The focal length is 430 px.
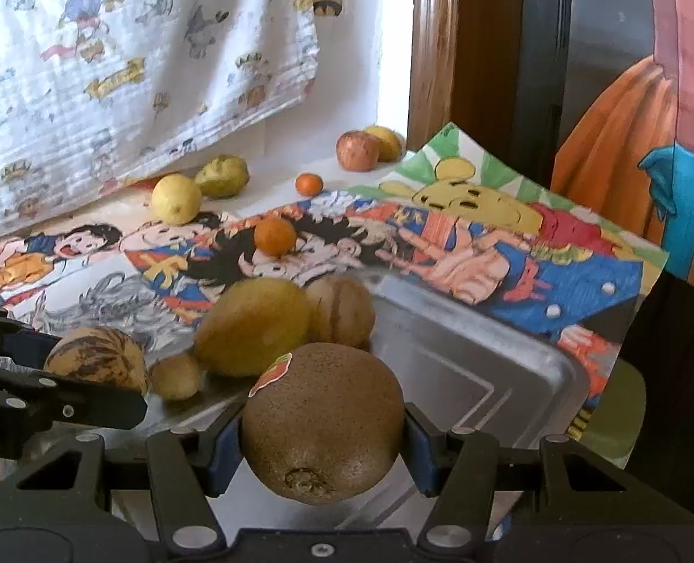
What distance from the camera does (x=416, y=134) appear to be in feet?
2.159

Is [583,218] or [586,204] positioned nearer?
[583,218]

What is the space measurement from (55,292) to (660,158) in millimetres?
830

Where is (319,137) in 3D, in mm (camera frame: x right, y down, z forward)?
(-40, -223, 643)

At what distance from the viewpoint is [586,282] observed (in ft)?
0.988

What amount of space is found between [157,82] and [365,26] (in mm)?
358

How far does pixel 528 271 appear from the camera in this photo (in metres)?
0.330

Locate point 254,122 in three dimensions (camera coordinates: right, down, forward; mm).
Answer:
(-118, -208, 527)

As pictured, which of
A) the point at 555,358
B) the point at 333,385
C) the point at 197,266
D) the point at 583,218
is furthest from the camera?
the point at 583,218

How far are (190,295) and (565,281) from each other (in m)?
0.293

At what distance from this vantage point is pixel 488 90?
0.655 metres

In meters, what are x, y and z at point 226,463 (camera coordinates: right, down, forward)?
(-0.031, 0.047, 0.101)

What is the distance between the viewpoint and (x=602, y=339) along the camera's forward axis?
0.266m

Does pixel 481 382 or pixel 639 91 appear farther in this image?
pixel 639 91

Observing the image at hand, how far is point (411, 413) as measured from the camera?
4.66 inches

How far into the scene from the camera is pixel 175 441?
0.294 ft

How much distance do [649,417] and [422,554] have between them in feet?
3.003

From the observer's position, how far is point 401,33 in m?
0.603

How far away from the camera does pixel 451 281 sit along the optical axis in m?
0.349

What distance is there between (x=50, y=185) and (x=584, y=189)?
2.646 ft

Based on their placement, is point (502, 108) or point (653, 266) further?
point (502, 108)

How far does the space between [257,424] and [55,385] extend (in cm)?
8.2

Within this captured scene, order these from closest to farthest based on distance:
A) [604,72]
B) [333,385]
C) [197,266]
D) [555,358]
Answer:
[333,385] → [555,358] → [197,266] → [604,72]
